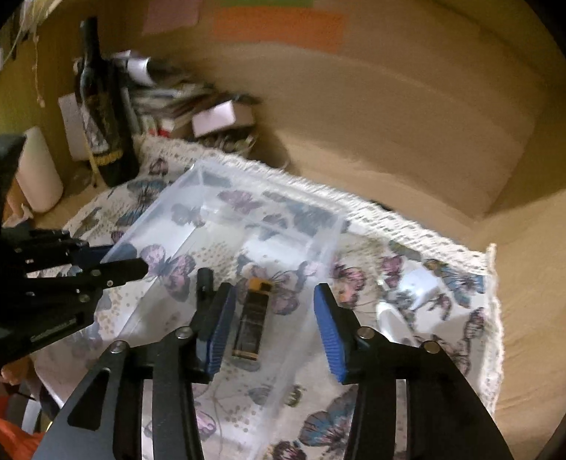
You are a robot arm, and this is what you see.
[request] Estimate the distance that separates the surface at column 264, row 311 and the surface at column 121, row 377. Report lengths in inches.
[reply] I'd say 5.9 inches.
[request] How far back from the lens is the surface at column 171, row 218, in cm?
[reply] Close to 26.0 centimetres.
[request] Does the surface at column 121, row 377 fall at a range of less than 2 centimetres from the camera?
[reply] no
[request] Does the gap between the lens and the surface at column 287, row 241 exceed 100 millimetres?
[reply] yes
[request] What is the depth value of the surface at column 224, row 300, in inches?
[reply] Looks like 4.0 inches.
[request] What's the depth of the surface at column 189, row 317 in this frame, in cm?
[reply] Looks like 18.8 centimetres.
